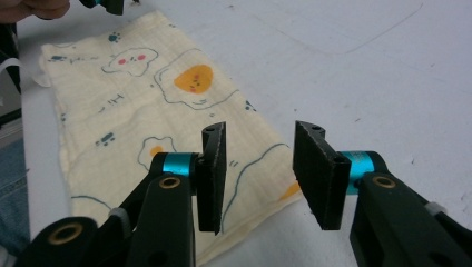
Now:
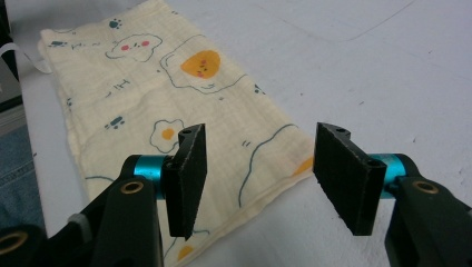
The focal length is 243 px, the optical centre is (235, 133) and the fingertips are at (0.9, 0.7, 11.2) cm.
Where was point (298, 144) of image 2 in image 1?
[287, 166]
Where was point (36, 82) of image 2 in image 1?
[35, 96]
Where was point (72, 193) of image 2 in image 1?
[59, 211]
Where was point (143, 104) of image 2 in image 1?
[134, 119]
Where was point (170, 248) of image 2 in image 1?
out of view
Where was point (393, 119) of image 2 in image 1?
[391, 138]
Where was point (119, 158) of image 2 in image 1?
[106, 176]
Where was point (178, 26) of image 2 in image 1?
[175, 39]
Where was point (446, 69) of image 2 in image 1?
[449, 83]
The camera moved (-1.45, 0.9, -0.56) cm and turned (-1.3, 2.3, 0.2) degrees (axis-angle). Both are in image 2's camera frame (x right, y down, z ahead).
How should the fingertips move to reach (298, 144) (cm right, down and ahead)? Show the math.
Same point in image 1: (287, 166)
Lens distortion: small
Without the rotation = (287, 166) rotated by (1.3, -2.3, -0.2) degrees = (277, 160)
Shift in x = 277 - 298 = -21 px
Pixels from centre = 277 - 235 = 42 px
Depth = (focal length * move right - pixels from centre * move ahead) / shift = (243 * (-1.45) - 42 * (-0.56)) / (-21) = (-352.35 - (-23.52)) / (-21) = -328.83 / (-21) = 15.7 cm
Right of the camera = (x - centre x) * depth / focal length = (298 - 235) * 15.7 / 243 = 4.1 cm
Down from the camera = (y - centre y) * depth / focal length = (144 - 133) * 15.7 / 243 = 0.7 cm
Offset = (right, down, depth) - fingertips = (4.1, 0.7, 15.7) - (0.9, 0.7, 11.2) = (3.2, 0.0, 4.5) cm
Between the fingers? no
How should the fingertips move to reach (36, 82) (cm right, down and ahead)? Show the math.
Same point in image 1: (35, 96)
Lens distortion: small
Without the rotation = (35, 96) rotated by (1.3, -2.3, -0.2) degrees = (17, 90)
Shift in x = 17 - 36 = -19 px
Pixels from centre = 17 - 235 = -218 px
Depth = (focal length * move right - pixels from centre * move ahead) / shift = (243 * (-1.45) - (-218) * (-0.56)) / (-19) = (-352.35 - 122.08) / (-19) = -474.43 / (-19) = 25.0 cm
Right of the camera ~ -20.8 cm
Down from the camera ~ -5.2 cm
Offset = (right, down, depth) - fingertips = (-20.8, -5.2, 25.0) - (0.9, 0.7, 11.2) = (-21.7, -5.9, 13.8) cm
Between the fingers? no
